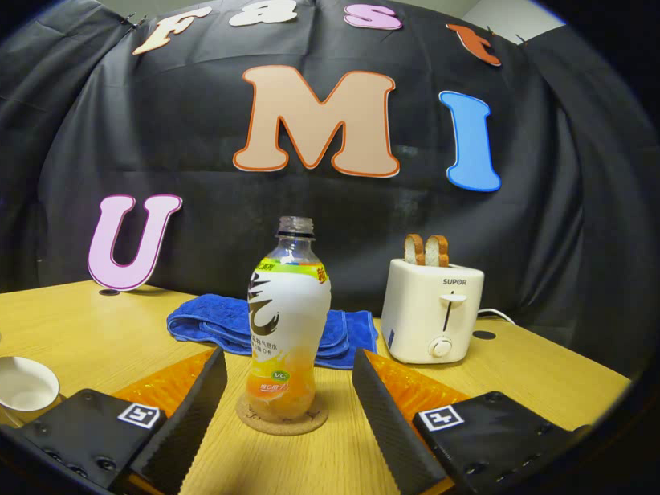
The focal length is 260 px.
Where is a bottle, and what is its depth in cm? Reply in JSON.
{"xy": [291, 287], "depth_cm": 17.1}
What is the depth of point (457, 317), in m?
0.29
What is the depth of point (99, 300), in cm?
46.1
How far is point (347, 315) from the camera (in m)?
0.53
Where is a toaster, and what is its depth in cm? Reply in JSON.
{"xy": [433, 293], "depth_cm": 30.5}
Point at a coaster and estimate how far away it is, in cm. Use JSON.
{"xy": [301, 426], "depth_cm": 19.0}
